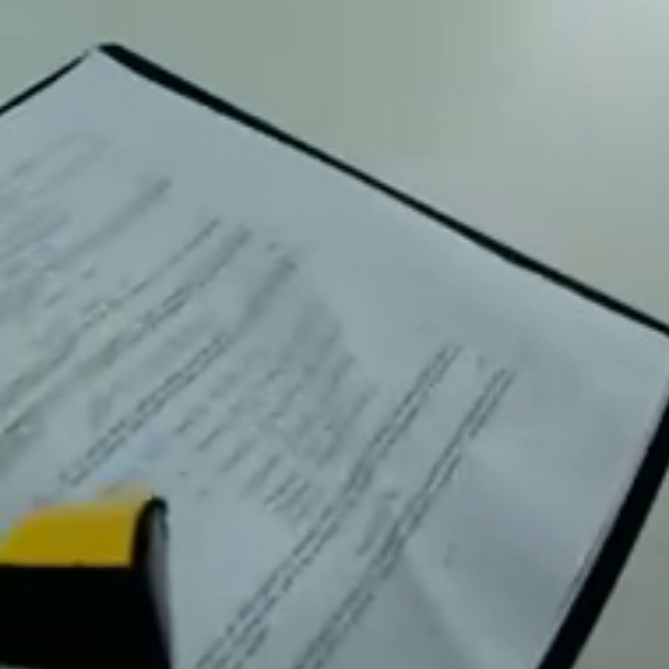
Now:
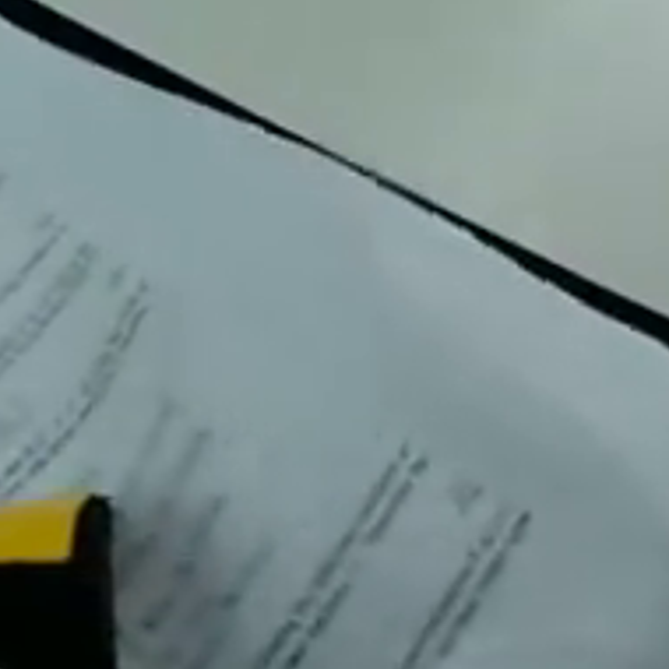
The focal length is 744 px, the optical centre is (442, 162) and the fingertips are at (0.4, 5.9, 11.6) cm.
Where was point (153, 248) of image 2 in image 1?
[289, 231]
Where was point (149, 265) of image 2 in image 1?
[291, 240]
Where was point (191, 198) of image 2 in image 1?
[306, 204]
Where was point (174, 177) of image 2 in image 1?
[291, 191]
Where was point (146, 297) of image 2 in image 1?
[293, 258]
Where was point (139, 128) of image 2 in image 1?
[260, 158]
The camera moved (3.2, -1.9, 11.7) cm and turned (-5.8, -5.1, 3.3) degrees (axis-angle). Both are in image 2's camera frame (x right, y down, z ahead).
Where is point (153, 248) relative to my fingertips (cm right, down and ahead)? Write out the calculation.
Match in image 1: (289, 231)
Lens distortion: significant, but it mostly cancels in the depth
Corrected for the turn = (289, 231) rotated by (5.8, 5.1, -3.3) degrees = (360, 162)
Disparity in x = 360 − 153 = 207 px
Pixels from centre = 360 − 442 = -82 px
Depth = (focal length × move right − pixels from centre × move ahead) / disparity = (744 × 3.2 − (-82) × 11.7) / 207 = (2380.8 − (-959.4)) / 207 = 3340.2 / 207 = 16.1 cm
Right of the camera ≈ -6.6 cm
Down from the camera ≈ 2.0 cm
Offset = (right, down, depth) − fingertips = (-6.6, 2.0, 16.1) − (0.4, 5.9, 11.6) = (-7.0, -3.9, 4.5) cm
Between the fingers? no
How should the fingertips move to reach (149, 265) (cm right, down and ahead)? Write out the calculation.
Match in image 1: (291, 240)
Lens distortion: significant, but it mostly cancels in the depth
Corrected for the turn = (291, 240) rotated by (5.8, 5.1, -3.3) degrees = (362, 170)
Disparity in x = 362 − 149 = 213 px
Pixels from centre = 362 − 442 = -80 px
Depth = (focal length × move right − pixels from centre × move ahead) / disparity = (744 × 3.2 − (-80) × 11.7) / 213 = (2380.8 − (-936)) / 213 = 3316.8 / 213 = 15.6 cm
Right of the camera ≈ -6.5 cm
Down from the camera ≈ 2.3 cm
Offset = (right, down, depth) − fingertips = (-6.5, 2.3, 15.6) − (0.4, 5.9, 11.6) = (-6.9, -3.6, 4.0) cm
Between the fingers? no
